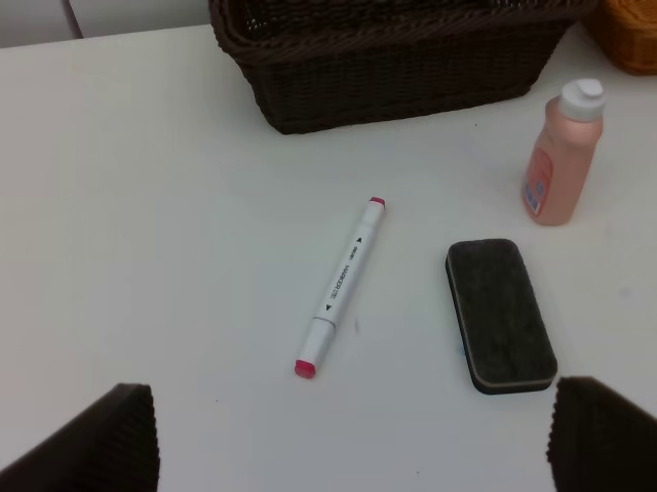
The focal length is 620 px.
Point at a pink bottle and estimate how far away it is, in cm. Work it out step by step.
Location: (561, 157)
Edge pixels: (536, 142), (592, 159)
Size in the image = √((592 − 536)² + (159 − 142)²) = 59 px
Actual size ≈ 4.0 cm
Distance from the camera = focal length × actual size ÷ size in the image = 620 × 4.0 ÷ 59 = 42.0 cm
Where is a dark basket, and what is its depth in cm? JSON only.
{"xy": [389, 55], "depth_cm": 49.2}
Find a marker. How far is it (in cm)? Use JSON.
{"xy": [339, 286], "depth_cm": 45.1}
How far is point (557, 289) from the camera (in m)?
0.46
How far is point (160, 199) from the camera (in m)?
0.52
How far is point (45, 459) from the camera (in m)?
0.09
